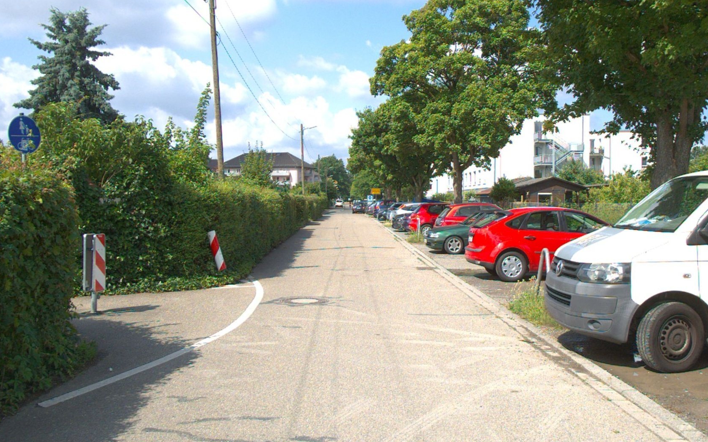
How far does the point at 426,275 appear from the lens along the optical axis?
14918 mm

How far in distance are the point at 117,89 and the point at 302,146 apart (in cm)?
1663

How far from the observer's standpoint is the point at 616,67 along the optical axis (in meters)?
8.89

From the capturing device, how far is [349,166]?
72.2m

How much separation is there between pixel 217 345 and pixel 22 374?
239 cm

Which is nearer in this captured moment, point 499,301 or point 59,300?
point 59,300

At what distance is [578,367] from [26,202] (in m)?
5.08

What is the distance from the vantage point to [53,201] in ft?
18.7

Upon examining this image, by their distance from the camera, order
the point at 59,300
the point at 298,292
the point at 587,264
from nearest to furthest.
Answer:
the point at 59,300
the point at 587,264
the point at 298,292

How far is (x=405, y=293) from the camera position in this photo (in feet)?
38.9

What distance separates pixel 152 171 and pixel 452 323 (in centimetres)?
601

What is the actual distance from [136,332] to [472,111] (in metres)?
17.3

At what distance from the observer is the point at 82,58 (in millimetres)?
42855

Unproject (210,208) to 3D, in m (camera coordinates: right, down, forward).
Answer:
(-2.76, -0.23, 13.15)

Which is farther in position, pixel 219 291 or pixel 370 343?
pixel 219 291

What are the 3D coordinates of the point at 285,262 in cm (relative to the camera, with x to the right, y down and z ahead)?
(-177, 102, 1769)

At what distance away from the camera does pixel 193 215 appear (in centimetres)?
1263

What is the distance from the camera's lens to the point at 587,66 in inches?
364

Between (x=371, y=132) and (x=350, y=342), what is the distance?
32690mm

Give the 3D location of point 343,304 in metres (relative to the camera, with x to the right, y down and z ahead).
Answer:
(-0.16, 1.22, 10.50)

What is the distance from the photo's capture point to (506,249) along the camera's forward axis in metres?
14.4

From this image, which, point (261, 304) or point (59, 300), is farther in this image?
point (261, 304)

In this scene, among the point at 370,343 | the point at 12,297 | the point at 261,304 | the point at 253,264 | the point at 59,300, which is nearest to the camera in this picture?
the point at 12,297
